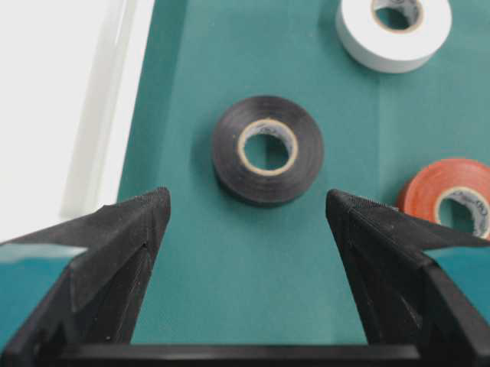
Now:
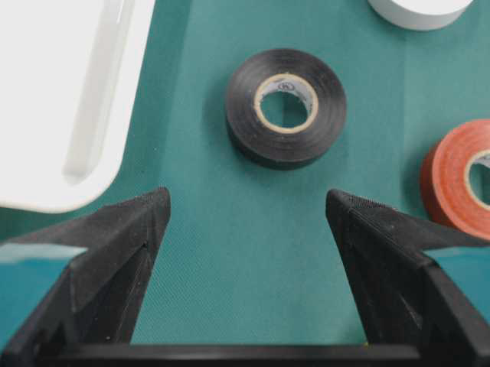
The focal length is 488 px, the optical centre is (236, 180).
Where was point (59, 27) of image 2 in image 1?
[55, 76]
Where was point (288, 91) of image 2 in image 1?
[269, 133]
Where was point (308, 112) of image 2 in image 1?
[289, 154]
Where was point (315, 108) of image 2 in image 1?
[295, 151]
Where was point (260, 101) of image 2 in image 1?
[244, 145]
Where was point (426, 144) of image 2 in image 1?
[400, 181]
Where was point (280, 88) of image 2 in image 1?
[262, 131]
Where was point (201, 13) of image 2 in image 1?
[188, 61]
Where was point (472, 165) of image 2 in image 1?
[442, 201]
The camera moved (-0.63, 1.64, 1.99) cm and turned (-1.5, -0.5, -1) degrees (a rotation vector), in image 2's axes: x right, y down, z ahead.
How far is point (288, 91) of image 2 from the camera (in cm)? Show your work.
In image 1: (269, 133)
Lens distortion: small
Corrected for the turn = (269, 133) rotated by (1.5, 0.5, 1) degrees = (274, 121)
Parallax in y = 121 - 91 = 30 px
Pixels from centre = 121 - 180 = -59 px
Depth = (focal length × move down - pixels from centre × move ahead) / parallax = (488 × 1.64 - (-59) × 1.99) / 30 = (800.32 - (-117.41)) / 30 = 917.73 / 30 = 30.6 cm
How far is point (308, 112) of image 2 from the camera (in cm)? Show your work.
In image 1: (289, 154)
Lens distortion: small
Corrected for the turn = (289, 154) rotated by (1.5, 0.5, 1) degrees = (294, 142)
Parallax in y = 142 - 112 = 30 px
Pixels from centre = 142 - 180 = -38 px
Depth = (focal length × move down - pixels from centre × move ahead) / parallax = (488 × 1.64 - (-38) × 1.99) / 30 = (800.32 - (-75.62)) / 30 = 875.94 / 30 = 29.2 cm
